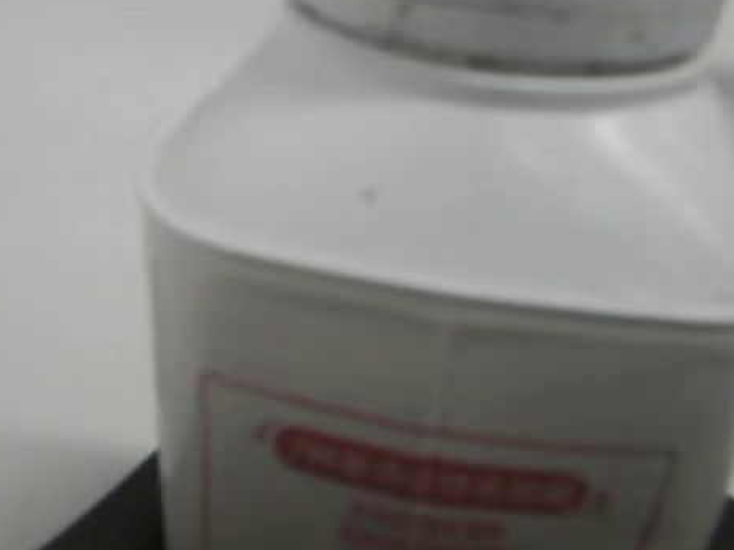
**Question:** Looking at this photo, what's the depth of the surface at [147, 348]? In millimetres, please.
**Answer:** Somewhere near 188 mm.

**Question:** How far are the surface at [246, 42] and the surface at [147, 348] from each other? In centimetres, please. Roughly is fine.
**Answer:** I'd say 21 cm.

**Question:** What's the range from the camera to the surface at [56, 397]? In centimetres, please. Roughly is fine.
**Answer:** It's roughly 17 cm from the lens.

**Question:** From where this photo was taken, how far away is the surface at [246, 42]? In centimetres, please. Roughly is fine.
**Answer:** Somewhere near 36 cm.

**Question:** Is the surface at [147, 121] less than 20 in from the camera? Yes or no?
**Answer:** yes

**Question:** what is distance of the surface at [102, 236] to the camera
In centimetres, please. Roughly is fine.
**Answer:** The surface at [102, 236] sits about 22 cm away.

